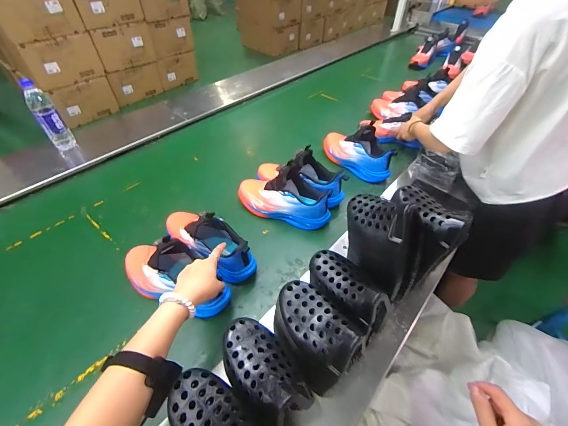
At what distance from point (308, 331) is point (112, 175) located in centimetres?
83.5

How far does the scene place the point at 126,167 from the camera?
934 mm

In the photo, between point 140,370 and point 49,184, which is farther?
point 49,184

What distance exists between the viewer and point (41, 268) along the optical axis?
2.220ft

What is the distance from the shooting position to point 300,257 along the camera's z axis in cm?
71.1

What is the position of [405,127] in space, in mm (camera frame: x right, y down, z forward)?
(418, -296, 950)

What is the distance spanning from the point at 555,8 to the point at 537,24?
3.4 cm

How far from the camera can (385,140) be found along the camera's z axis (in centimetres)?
108.1

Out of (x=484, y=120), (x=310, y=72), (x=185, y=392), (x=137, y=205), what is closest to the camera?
(x=185, y=392)

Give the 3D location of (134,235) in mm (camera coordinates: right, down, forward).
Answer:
(-405, 61, 750)

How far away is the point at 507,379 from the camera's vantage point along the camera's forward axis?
2.029 feet

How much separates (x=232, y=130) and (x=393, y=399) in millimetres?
1006

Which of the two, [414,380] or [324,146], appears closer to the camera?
[414,380]

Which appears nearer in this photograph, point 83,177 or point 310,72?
point 83,177

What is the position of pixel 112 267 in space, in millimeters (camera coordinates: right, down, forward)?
(-419, 134, 674)

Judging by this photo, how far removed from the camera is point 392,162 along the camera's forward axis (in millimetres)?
1037

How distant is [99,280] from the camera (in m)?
0.647

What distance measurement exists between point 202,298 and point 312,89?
128.1cm

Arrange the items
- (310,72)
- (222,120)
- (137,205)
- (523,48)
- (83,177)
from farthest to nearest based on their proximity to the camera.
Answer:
(310,72)
(222,120)
(83,177)
(137,205)
(523,48)

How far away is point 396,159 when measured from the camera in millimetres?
1037

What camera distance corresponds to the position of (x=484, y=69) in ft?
1.861

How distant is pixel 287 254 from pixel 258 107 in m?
0.821

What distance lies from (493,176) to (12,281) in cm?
122.0
